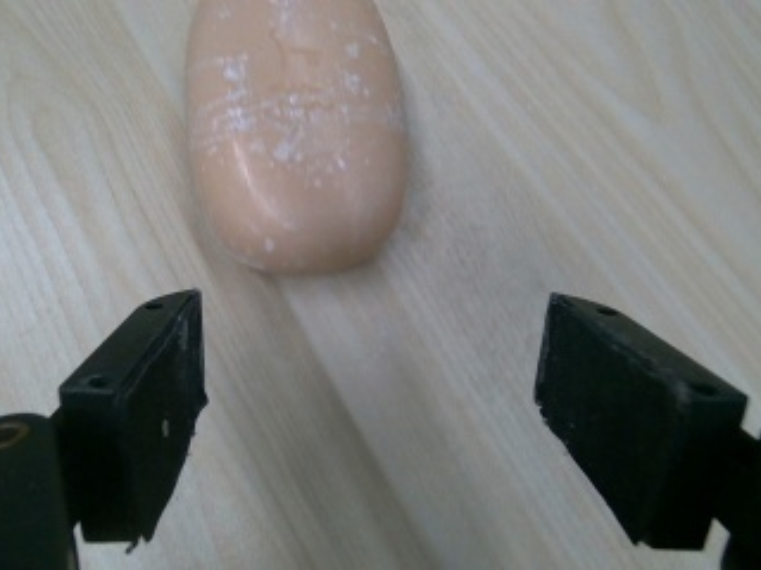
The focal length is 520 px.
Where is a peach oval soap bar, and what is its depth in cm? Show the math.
Pixel: (298, 141)
Edge pixels: (189, 136), (405, 136)
Span in pixels = 405 - 189 = 216 px
Actual span ≈ 5.6 cm
Distance from the camera = focal length × actual span / span in pixels = 520 × 5.6 / 216 = 13.5 cm
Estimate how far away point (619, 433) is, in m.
0.07
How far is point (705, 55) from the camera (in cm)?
16.5
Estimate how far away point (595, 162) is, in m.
0.16
